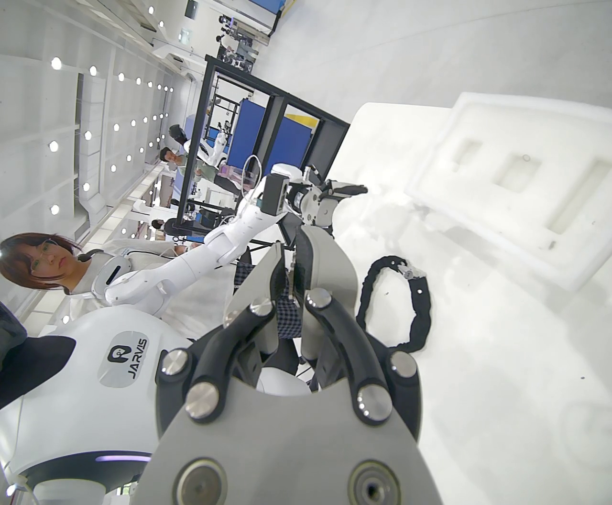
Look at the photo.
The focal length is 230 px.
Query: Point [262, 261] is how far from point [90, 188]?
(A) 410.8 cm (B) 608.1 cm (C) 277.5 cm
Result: (B)
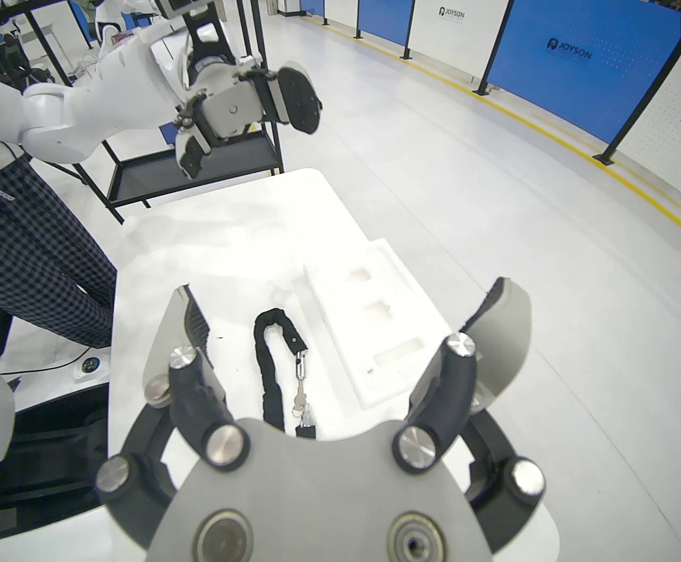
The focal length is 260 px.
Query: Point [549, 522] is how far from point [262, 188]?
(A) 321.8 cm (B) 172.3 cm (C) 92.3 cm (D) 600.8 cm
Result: (C)
